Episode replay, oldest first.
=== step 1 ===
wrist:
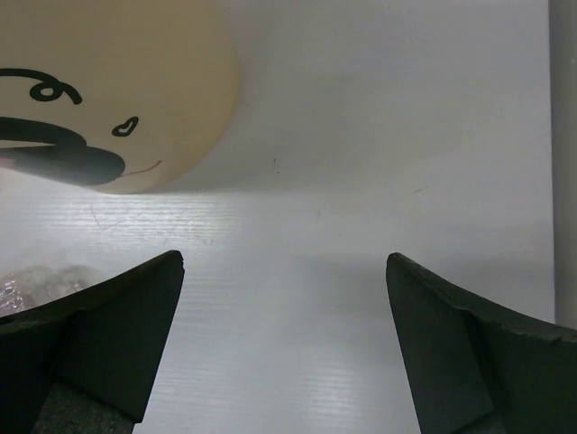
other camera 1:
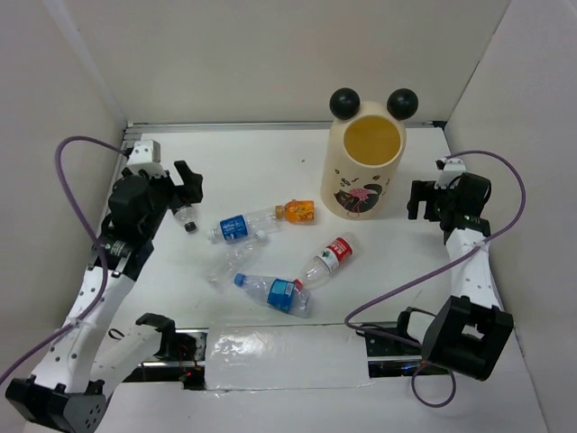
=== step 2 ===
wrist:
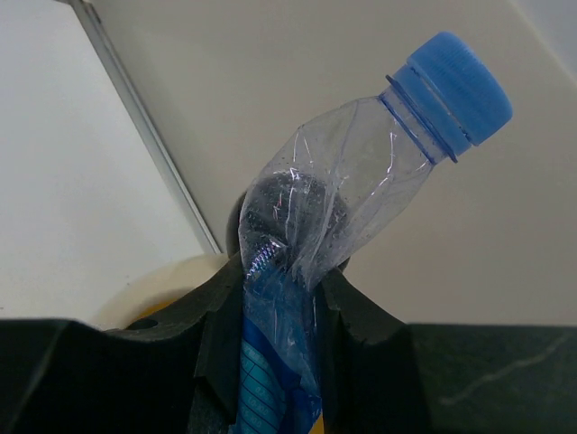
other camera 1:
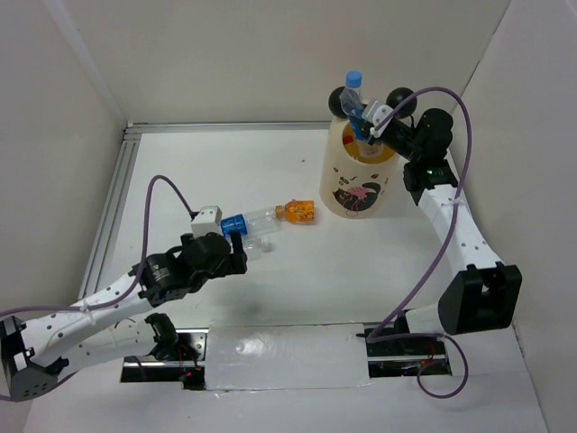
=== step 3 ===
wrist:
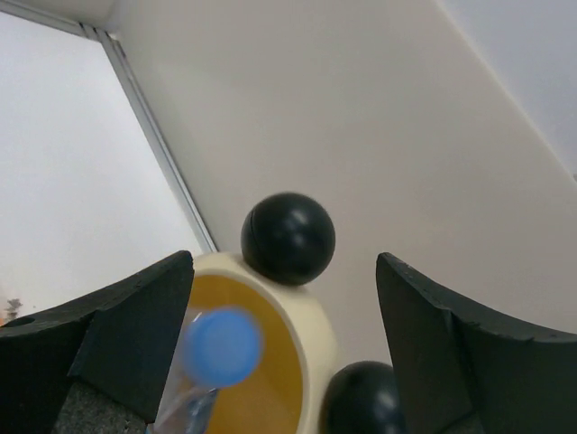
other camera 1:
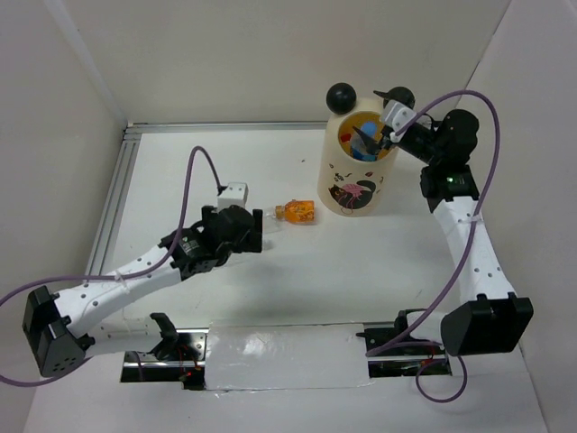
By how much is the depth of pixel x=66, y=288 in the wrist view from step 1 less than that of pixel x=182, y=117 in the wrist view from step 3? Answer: 17.4 in
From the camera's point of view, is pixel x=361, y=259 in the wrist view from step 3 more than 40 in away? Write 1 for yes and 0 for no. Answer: 0
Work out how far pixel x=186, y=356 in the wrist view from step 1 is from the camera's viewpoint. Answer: ~11.4 in
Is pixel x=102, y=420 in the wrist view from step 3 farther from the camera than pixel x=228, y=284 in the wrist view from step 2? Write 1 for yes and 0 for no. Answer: 0
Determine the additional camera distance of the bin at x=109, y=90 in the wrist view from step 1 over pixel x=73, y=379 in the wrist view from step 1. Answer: ~3.1 in
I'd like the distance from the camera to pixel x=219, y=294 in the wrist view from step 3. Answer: ~10.4 in
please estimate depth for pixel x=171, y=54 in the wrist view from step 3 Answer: ~29.1 in
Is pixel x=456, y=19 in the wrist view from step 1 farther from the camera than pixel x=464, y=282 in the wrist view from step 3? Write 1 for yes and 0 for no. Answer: 0
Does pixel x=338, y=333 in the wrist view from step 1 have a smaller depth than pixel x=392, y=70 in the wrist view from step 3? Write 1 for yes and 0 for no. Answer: 1
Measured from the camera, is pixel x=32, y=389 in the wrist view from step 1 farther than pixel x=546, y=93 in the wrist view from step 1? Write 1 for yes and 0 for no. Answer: 0
